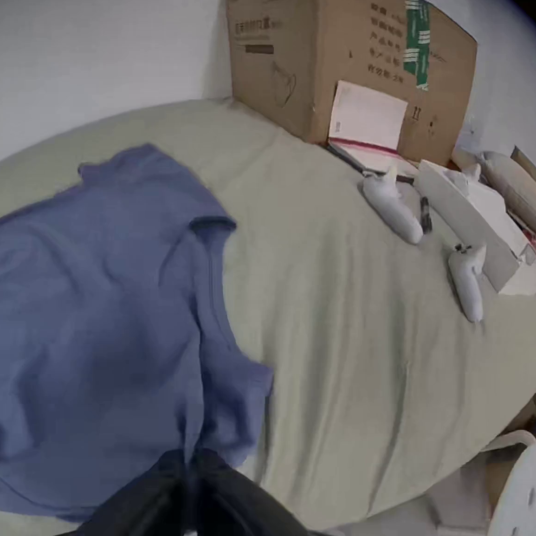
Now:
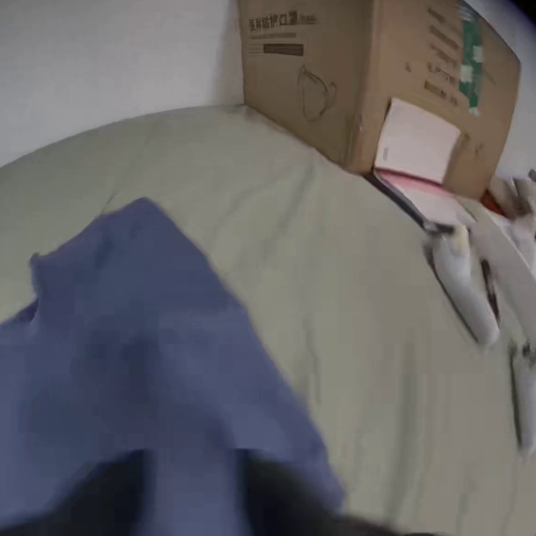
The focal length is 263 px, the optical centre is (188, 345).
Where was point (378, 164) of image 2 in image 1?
[331, 134]
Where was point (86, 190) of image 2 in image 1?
[100, 159]
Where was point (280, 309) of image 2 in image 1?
[230, 209]
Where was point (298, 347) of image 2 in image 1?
[240, 226]
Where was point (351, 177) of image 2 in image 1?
[307, 145]
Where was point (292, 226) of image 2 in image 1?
[247, 171]
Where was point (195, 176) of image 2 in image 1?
[182, 147]
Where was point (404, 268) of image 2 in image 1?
[333, 193]
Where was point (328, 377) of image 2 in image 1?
[260, 239]
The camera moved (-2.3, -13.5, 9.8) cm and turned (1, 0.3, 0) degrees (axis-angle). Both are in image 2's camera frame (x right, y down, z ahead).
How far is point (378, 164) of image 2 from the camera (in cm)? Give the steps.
Match in image 1: (331, 134)
Lens distortion: too large to triangulate
Depth by eye ~ 30.4 cm
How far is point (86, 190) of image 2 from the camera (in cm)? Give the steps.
Match in image 1: (100, 159)
Lens distortion: too large to triangulate
Depth by eye ~ 35.2 cm
